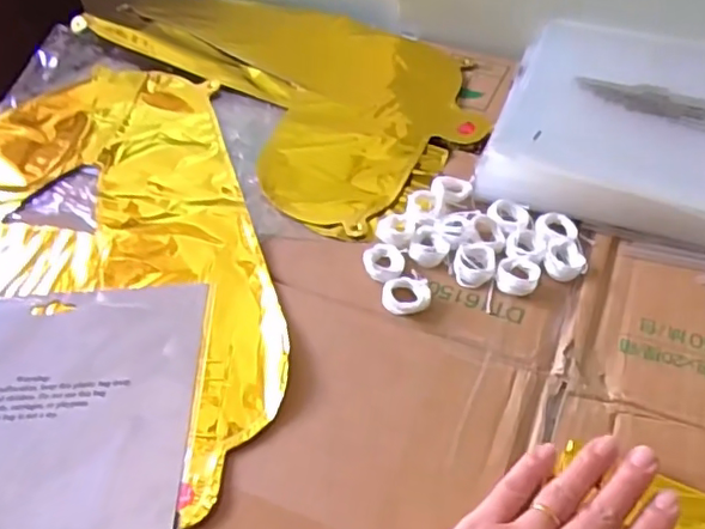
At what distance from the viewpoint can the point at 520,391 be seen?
0.39 m

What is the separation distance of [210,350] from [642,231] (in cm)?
29.8

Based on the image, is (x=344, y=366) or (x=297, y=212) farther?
(x=297, y=212)

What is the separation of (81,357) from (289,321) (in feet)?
0.41

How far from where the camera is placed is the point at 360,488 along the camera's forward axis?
357mm

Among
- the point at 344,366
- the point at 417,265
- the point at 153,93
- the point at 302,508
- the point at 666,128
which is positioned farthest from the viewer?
the point at 153,93

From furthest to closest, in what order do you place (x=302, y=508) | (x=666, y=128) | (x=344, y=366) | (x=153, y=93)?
(x=153, y=93) > (x=666, y=128) > (x=344, y=366) > (x=302, y=508)

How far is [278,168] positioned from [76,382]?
21.2cm

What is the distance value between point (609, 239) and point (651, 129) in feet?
0.34

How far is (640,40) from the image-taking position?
603 mm

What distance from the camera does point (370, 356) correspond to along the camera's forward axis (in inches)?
16.04

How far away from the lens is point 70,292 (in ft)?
1.50

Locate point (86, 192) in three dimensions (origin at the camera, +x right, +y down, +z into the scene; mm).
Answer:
(-203, -55, 534)

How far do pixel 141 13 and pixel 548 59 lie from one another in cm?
42.8

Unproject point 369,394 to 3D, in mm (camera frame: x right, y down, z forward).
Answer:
(10, 74, 391)

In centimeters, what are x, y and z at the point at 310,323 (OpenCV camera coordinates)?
(-2.6, 3.7, 42.6)

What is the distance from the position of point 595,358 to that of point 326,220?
20.6 centimetres

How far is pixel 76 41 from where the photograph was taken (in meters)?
0.68

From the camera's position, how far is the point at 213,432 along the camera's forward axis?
14.99 inches

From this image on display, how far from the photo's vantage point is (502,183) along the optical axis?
1.586 ft

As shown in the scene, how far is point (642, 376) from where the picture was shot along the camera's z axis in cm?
39.0

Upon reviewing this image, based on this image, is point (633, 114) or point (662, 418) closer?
point (662, 418)

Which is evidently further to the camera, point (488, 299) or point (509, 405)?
point (488, 299)
